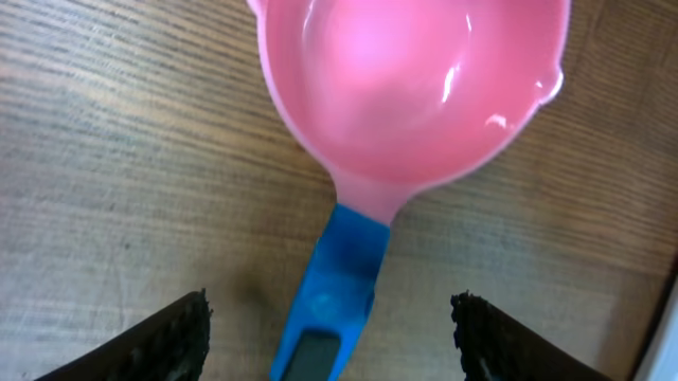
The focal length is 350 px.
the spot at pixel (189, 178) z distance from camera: 10.8 centimeters
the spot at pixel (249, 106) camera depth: 10.8 centimeters
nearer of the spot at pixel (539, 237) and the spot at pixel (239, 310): the spot at pixel (239, 310)
